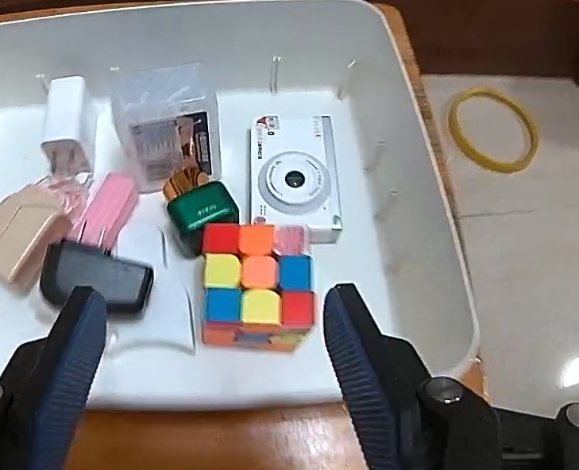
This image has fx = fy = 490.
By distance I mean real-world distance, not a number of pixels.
Say how far pixel (x=12, y=426) is from pixel (x=383, y=65). -> approx. 284 mm
Which would the camera see as farther away: pixel (x=176, y=367) or pixel (x=345, y=218)? -> pixel (x=345, y=218)
What's the distance to pixel (x=170, y=275) from the camera position? -> approx. 274 mm
Give me the depth of pixel (x=370, y=255). -> approx. 310 mm
checking depth order, pixel (x=12, y=426) or pixel (x=383, y=65) nearer the camera? -> pixel (x=12, y=426)
How far from the camera would you say pixel (x=300, y=247) is? -> approx. 247 mm
